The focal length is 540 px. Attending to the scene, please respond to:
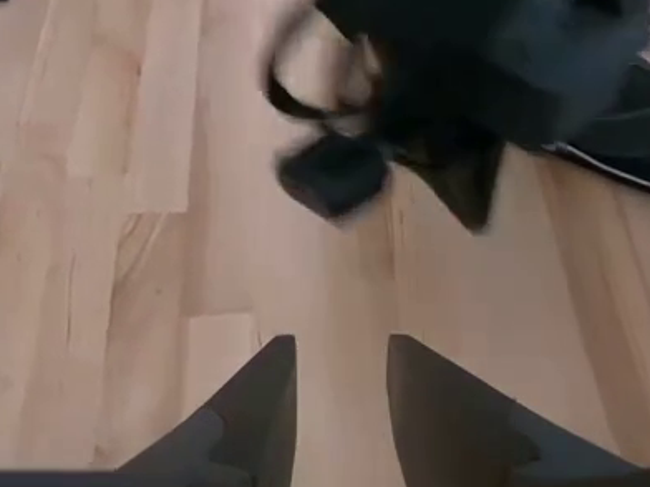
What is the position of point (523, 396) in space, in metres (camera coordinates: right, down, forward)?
(0.116, 0.090, 0.317)

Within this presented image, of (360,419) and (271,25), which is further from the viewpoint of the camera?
(271,25)

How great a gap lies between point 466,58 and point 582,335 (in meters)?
0.20

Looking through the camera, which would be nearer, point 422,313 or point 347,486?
point 347,486

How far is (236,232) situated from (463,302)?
157mm

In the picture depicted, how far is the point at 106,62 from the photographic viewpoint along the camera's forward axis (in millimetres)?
444

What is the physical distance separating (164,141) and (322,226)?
0.14 m

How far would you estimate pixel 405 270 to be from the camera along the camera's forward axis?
1.165 feet

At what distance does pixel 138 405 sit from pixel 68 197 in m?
0.16

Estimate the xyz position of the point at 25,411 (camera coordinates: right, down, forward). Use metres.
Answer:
(-0.179, 0.101, 0.307)

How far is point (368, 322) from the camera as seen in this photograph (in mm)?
338

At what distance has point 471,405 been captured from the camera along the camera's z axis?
0.07 meters

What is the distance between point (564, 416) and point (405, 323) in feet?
0.34

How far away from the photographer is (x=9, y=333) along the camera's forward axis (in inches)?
12.99

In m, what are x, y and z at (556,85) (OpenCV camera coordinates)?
(0.085, -0.058, 0.202)

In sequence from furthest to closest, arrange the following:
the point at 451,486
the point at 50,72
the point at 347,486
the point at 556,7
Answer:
the point at 50,72 → the point at 347,486 → the point at 556,7 → the point at 451,486

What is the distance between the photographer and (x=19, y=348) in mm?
325

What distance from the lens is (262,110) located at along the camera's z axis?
1.378ft

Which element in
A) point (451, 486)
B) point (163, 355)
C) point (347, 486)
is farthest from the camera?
point (163, 355)

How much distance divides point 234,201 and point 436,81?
7.40 inches

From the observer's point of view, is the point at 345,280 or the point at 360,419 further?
the point at 345,280

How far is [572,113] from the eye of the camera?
0.21m

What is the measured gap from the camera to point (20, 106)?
1.378 ft
